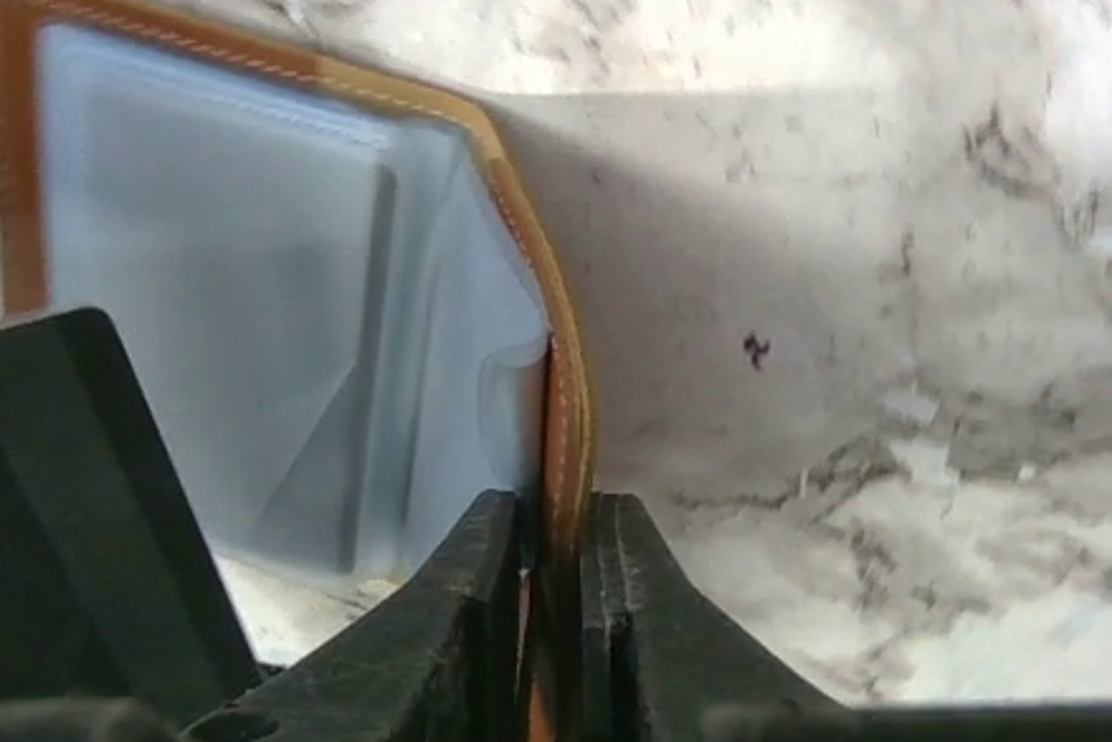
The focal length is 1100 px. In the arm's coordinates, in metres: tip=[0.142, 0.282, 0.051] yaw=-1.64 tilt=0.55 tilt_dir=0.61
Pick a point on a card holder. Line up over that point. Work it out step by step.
Card holder: pixel (262, 196)
Spot straight below the gripper: (654, 387)
Offset right in the image ≈ -0.065 m
Offset up in the image ≈ 0.030 m
Image right, in the arm's axes = (cos(yaw), sin(yaw)) = (cos(-1.64), sin(-1.64)) = (-0.069, -0.998)
Image up, in the arm's axes = (-sin(yaw), cos(yaw)) = (0.998, -0.069)
Move = offset right × image right + offset up × image up = -0.065 × (-0.069, -0.998) + 0.030 × (0.998, -0.069) = (0.034, 0.063) m
New position = tip + move = (0.142, 0.282) + (0.034, 0.063) = (0.176, 0.345) m
Distance to move = √(0.034² + 0.063²) = 0.072 m
Lined up already (within 0.02 m)? 0.072 ≥ 0.02, so no
